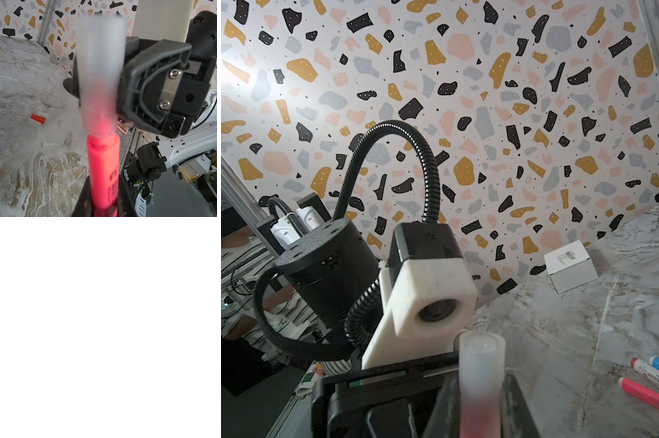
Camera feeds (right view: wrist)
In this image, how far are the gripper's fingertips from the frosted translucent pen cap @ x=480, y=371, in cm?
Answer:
1.9
